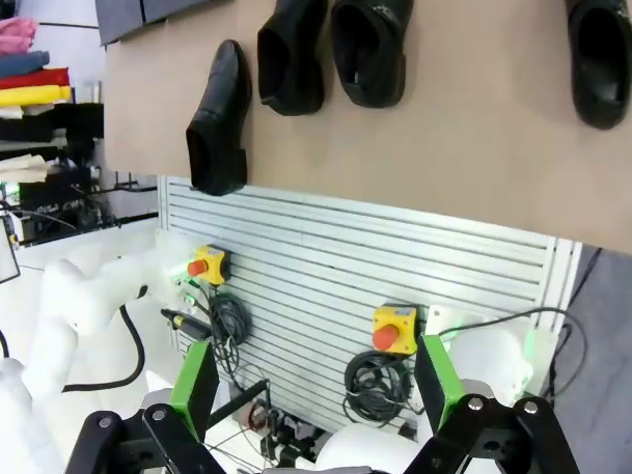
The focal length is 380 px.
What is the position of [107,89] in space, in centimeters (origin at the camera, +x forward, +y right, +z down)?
(88.6, -58.0, -41.3)

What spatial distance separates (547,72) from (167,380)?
136.5cm

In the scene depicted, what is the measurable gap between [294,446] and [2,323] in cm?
92.9

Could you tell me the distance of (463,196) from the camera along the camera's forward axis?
46.5 cm

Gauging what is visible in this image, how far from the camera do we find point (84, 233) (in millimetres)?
1096

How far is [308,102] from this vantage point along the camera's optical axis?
1.678 ft

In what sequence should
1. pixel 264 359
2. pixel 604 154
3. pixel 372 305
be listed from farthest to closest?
pixel 264 359 → pixel 372 305 → pixel 604 154

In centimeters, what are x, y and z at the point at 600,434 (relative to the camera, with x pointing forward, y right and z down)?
(108.1, 118.3, 81.2)

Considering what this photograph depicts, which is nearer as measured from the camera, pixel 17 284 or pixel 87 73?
pixel 17 284

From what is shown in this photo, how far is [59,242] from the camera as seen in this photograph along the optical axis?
1027 millimetres

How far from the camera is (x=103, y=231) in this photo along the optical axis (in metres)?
1.14

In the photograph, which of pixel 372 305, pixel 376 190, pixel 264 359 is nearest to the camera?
pixel 376 190

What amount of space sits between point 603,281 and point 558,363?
1.173 feet

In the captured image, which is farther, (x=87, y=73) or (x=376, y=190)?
(x=87, y=73)

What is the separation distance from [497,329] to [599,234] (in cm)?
26.0

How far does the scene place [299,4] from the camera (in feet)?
1.52

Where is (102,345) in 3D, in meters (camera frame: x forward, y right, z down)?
(1.097, -0.720, 0.367)

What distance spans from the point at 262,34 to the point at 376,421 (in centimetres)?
75.9

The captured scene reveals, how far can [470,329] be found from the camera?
59.4cm

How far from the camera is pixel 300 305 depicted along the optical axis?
2.756 feet

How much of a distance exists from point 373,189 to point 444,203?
0.11m

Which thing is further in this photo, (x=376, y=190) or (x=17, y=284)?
(x=17, y=284)

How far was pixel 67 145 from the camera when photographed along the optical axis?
5.550 ft
